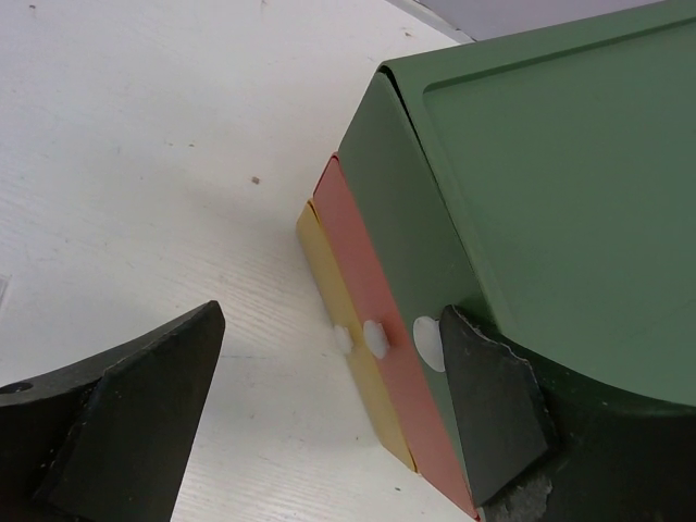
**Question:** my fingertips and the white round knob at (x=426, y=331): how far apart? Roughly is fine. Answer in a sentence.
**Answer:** The Euclidean distance from the gripper fingertips to the white round knob at (x=426, y=331) is 0.04 metres.

